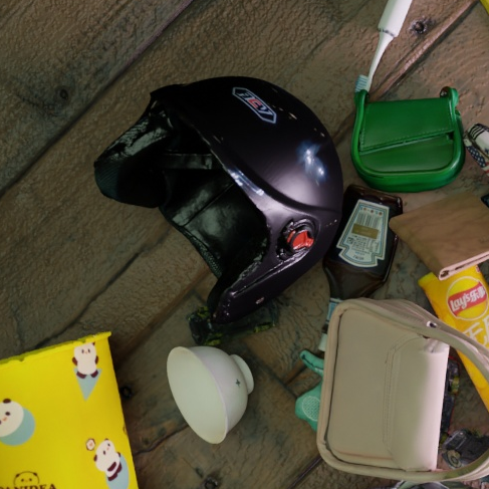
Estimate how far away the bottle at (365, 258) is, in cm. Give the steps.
Edge pixels: (374, 189), (321, 352)
True size ≈ 19.8 cm
Apparent size = √((374 - 321)² + (352 - 189)²) = 171 px
Focal length ≈ 920 px
Depth = focal length · true size / apparent size = 920 · 19.8 / 171 = 106.5 cm
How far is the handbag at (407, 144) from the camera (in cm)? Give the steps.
Edge pixels: (351, 136), (463, 136)
True size ≈ 12.9 cm
Apparent size = 463 - 351 = 112 px
Depth = focal length · true size / apparent size = 920 · 12.9 / 112 = 106.0 cm
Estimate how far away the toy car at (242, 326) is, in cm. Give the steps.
Edge pixels: (188, 325), (278, 318)
True size ≈ 10.7 cm
Apparent size = √((278 - 188)² + (325 - 318)²) = 90 px
Depth = focal length · true size / apparent size = 920 · 10.7 / 90 = 109.4 cm
